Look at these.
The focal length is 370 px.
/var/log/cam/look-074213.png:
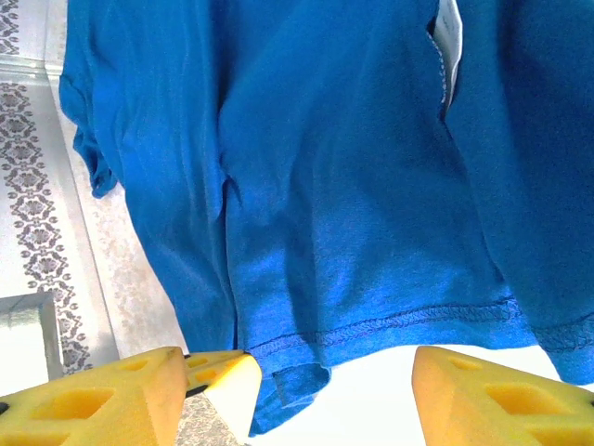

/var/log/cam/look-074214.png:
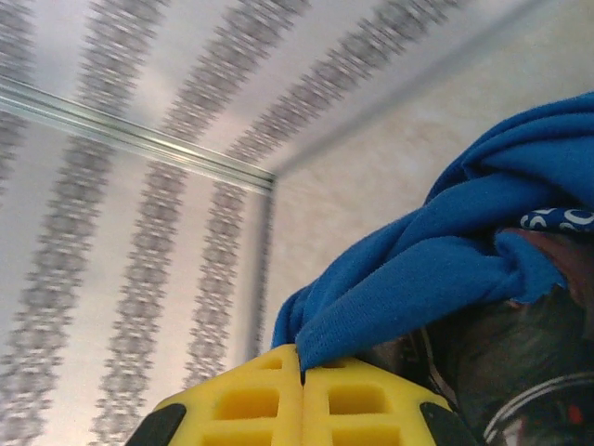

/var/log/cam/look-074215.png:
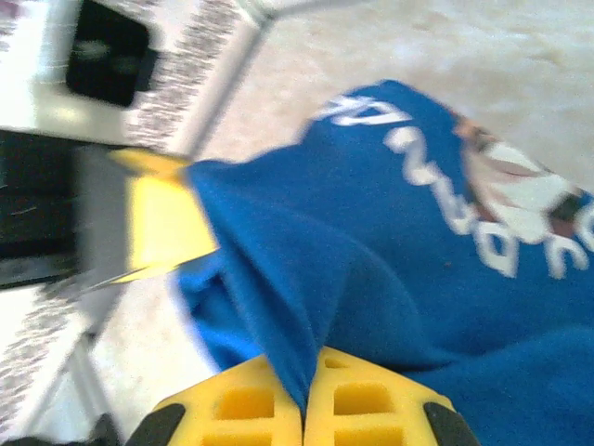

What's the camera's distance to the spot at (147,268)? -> 5.3in
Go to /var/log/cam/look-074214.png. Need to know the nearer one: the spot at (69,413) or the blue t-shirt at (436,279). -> the blue t-shirt at (436,279)
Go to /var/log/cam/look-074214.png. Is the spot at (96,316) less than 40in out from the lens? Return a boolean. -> true
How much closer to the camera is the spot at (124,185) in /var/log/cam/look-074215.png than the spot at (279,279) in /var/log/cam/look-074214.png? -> 20.5in
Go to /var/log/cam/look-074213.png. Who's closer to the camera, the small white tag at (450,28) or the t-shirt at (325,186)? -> the small white tag
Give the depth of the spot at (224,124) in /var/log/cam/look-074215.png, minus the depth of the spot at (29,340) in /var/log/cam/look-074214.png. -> 5.0in
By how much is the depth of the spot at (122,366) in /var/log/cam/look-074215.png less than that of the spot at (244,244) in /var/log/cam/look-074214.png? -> 8.1in
